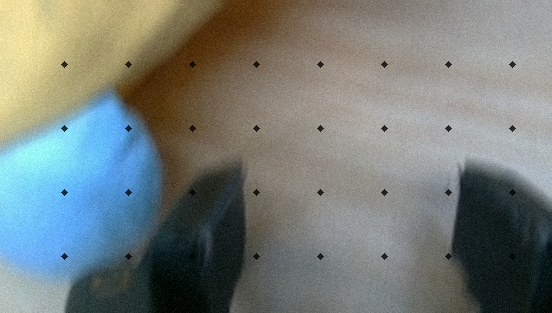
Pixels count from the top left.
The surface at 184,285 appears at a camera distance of 2.7 inches.
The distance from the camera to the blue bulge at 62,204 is 3.7 inches.
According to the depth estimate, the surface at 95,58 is 3.5 inches from the camera.
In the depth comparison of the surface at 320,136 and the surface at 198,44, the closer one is the surface at 320,136.
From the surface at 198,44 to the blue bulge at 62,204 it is 2.9 inches.
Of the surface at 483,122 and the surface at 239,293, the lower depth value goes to the surface at 239,293.
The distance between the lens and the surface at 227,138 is 5.0 inches.
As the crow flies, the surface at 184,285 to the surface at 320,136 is 2.7 inches.
